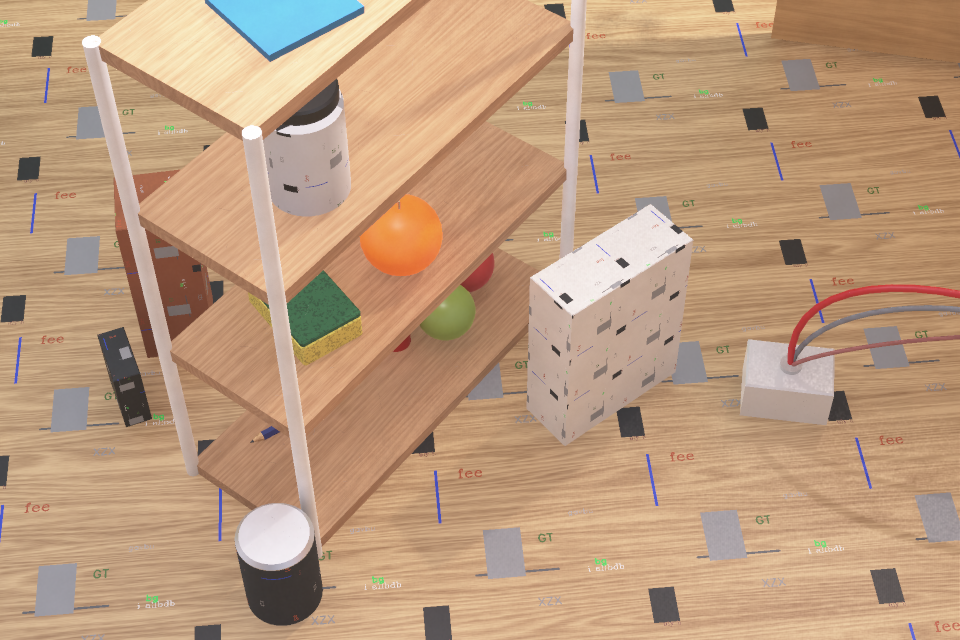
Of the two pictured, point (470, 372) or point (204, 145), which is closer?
point (470, 372)

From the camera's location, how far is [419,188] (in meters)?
1.722

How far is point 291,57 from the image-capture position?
128.9cm

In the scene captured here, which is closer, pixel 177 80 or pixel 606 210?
pixel 177 80

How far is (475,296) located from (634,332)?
0.238 metres

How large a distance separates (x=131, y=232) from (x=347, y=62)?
0.283 m

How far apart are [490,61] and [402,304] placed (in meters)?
0.247

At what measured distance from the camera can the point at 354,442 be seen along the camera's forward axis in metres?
1.750

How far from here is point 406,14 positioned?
133.5 cm

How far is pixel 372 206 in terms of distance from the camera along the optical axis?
1447 millimetres

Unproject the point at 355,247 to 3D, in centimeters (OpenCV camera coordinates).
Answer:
(-12.3, -7.2, 167.0)

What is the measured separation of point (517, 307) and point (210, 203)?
504mm

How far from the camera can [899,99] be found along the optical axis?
2.098 metres

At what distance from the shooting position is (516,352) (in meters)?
1.845

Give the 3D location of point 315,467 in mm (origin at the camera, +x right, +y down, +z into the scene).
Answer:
(-168, 151, 1730)

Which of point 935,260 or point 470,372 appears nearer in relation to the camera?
point 470,372

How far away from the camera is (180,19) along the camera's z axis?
1.318 m
